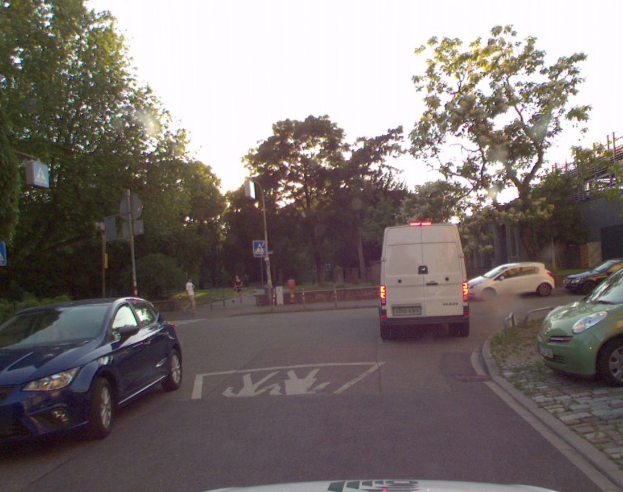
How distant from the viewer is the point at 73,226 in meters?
37.8

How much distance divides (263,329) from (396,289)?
6.90 meters

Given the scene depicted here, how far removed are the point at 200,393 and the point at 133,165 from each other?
24.4 m

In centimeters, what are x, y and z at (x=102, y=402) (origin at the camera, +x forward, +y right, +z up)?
(565, -203, -154)

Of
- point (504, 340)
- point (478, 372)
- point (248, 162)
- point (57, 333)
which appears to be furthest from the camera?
point (248, 162)

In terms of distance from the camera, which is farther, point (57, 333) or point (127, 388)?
point (57, 333)

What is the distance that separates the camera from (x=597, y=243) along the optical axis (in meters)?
38.4

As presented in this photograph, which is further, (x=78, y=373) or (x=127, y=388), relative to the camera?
(x=127, y=388)

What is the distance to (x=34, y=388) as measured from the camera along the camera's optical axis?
530 centimetres

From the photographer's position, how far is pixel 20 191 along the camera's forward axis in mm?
10527

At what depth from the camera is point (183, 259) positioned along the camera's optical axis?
40.9m

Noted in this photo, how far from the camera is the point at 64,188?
35967 mm

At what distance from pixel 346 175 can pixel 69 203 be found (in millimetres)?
24922

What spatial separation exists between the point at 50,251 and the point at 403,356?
3223 centimetres

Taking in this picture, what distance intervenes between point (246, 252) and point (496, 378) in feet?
206

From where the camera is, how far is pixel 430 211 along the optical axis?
1008 inches

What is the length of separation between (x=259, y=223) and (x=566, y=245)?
23514 mm

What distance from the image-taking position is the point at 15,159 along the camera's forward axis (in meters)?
10.4

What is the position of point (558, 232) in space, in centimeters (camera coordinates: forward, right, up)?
(3574, 1681, 86)

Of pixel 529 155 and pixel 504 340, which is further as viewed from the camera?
pixel 529 155

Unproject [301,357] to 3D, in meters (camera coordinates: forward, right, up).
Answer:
(10.61, -0.13, -2.13)

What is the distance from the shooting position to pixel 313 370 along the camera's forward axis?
9.21 meters

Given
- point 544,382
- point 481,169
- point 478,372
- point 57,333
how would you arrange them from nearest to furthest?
point 544,382 < point 57,333 < point 478,372 < point 481,169
